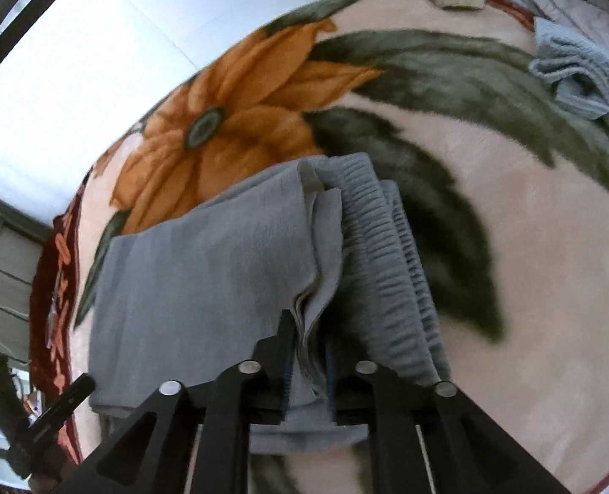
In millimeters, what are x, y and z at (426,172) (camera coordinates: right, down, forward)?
(73, -46, 140)

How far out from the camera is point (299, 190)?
0.126 metres

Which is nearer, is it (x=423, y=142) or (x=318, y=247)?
(x=318, y=247)

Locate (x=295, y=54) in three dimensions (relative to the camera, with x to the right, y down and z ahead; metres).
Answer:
(-0.014, -0.269, 0.290)

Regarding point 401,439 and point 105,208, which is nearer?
point 401,439

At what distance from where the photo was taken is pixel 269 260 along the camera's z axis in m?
0.128

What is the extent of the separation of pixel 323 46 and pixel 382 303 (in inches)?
13.47

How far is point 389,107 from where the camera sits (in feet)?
0.583

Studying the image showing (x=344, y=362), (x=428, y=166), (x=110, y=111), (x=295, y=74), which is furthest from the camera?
(x=110, y=111)

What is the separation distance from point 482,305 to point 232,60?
46.6 centimetres

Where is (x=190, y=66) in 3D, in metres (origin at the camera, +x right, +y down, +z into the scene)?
(-0.284, -0.447, 0.479)

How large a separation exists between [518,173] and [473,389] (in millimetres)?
124

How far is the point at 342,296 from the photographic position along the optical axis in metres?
0.108

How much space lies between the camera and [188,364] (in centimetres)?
14.4

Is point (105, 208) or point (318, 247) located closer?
point (318, 247)

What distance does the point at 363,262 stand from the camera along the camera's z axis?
112 millimetres

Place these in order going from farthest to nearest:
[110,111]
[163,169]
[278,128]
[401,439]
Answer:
[110,111] > [163,169] > [278,128] > [401,439]

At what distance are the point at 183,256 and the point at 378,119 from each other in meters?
0.185

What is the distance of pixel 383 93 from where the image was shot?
0.189 m

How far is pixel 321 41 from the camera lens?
0.277 m

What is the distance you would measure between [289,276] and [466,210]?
10.0cm

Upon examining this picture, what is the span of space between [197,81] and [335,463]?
0.540 m

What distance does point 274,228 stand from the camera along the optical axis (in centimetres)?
12.9
